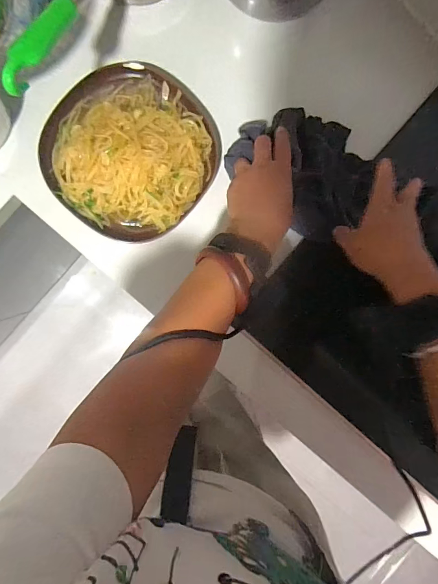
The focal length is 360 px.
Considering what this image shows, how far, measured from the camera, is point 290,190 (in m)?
0.42

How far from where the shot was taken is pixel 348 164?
500 mm

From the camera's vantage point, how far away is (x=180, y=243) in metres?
0.52

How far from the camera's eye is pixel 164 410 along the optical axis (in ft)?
0.99

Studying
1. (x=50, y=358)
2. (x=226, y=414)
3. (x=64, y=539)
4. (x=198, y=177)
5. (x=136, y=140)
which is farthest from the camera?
(x=50, y=358)

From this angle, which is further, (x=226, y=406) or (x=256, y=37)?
(x=226, y=406)

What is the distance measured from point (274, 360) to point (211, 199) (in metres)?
0.24

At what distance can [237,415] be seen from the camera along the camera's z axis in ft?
2.42

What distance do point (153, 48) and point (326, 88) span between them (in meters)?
0.24

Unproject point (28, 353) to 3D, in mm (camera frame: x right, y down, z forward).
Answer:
(-634, 205, 1207)

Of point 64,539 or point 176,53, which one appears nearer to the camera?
point 64,539

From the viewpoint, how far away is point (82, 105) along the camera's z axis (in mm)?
458

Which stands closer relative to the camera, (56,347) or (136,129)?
(136,129)

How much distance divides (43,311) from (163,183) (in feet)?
3.15

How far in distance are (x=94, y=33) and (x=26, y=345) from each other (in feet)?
3.34

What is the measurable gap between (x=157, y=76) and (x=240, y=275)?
291 mm

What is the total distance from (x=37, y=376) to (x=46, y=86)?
1016 mm

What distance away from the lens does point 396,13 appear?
1.673 feet

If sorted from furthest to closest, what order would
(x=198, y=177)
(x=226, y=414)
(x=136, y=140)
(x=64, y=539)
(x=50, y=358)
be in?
(x=50, y=358)
(x=226, y=414)
(x=198, y=177)
(x=136, y=140)
(x=64, y=539)

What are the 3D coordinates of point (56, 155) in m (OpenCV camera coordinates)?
(-0.204, -0.171, 0.451)

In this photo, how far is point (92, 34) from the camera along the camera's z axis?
47.0 cm

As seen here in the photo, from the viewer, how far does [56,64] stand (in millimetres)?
462

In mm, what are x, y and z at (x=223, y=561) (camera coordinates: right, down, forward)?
(3, 164, 224)
